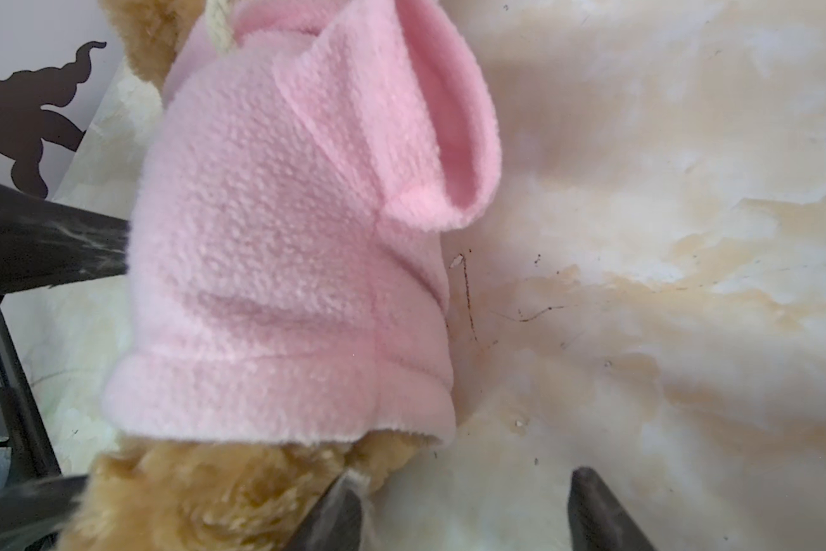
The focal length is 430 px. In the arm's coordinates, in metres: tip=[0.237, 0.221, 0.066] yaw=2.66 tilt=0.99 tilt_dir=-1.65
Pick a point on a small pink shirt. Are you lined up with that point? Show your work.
Small pink shirt: at (278, 257)
Spot straight below the gripper: (546, 478)
Offset right in the image ≈ -0.022 m
Offset up in the image ≈ 0.045 m
Image right, in the arm's axes = (cos(yaw), sin(yaw)) = (cos(2.66), sin(2.66)) = (-0.886, 0.463)
Image up, in the arm's axes = (-sin(yaw), cos(yaw)) = (-0.463, -0.886)
Move = offset right · image right + offset up · image up = -0.022 · (-0.886, 0.463) + 0.045 · (-0.463, -0.886) = (-0.001, -0.050) m
Target = tip + move = (0.237, 0.221) + (-0.001, -0.050) = (0.236, 0.171) m
Length of the move = √((-0.001)² + (-0.050)²) = 0.050 m
Lined up (within 0.02 m)? 0.050 ≥ 0.02, so no
